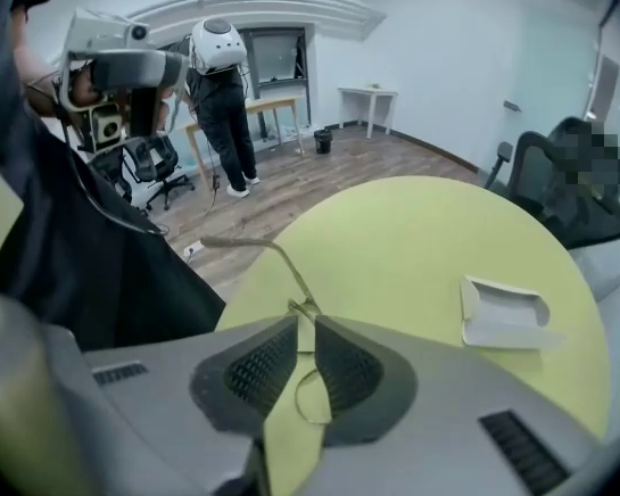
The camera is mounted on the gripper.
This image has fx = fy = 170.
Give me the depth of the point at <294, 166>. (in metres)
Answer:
It's roughly 1.87 m from the lens.
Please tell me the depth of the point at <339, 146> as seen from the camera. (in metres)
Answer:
About 2.21 m from the camera.
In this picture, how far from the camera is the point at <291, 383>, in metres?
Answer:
Looks like 0.15 m.
